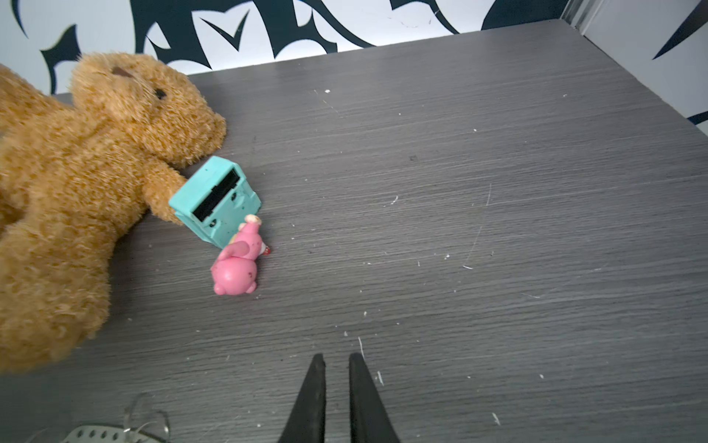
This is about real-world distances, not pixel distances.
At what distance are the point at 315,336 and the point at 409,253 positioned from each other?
106 millimetres

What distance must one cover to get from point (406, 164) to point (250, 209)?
17.7 centimetres

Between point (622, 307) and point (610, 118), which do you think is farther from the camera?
point (610, 118)

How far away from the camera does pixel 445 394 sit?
17.0 centimetres

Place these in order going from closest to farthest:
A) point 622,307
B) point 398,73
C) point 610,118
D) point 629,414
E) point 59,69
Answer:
point 629,414 < point 622,307 < point 610,118 < point 398,73 < point 59,69

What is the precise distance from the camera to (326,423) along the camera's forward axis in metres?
0.062

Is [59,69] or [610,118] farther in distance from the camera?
[59,69]

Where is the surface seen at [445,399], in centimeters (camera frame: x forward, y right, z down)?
(16.8, 7.3, 11.2)

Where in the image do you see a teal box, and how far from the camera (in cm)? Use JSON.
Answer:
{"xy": [214, 196], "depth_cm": 21.8}

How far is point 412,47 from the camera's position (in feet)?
1.387

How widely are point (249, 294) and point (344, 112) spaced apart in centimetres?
25.4

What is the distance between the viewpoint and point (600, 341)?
0.579 feet

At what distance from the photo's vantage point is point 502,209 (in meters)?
0.240

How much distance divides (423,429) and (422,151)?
245 mm

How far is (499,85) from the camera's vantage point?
0.342 metres

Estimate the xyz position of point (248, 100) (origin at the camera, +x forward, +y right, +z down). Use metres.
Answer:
(0.386, -0.139, -0.179)

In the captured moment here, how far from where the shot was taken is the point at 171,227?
27.1 centimetres

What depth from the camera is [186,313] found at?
8.64 inches
